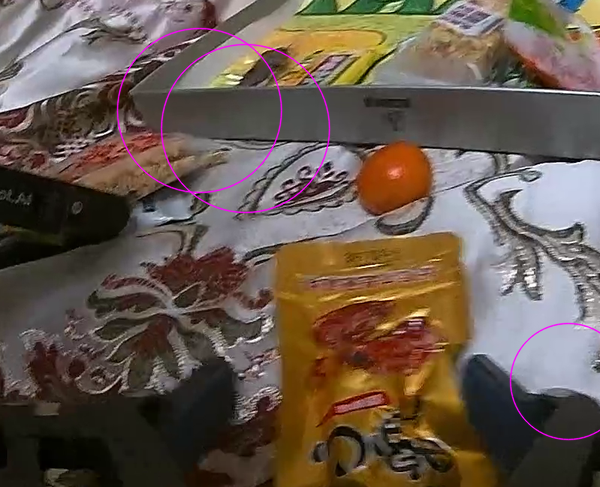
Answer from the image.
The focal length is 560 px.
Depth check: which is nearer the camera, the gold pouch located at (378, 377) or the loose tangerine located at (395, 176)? the gold pouch
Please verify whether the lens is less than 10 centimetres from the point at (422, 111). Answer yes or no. no
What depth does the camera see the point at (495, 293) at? around 16.8 centimetres
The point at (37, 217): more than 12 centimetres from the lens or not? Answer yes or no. yes
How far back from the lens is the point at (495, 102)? around 23.3 centimetres
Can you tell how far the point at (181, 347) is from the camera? around 18.1 centimetres
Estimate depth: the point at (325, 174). around 28.0 centimetres
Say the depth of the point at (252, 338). around 18.0 centimetres
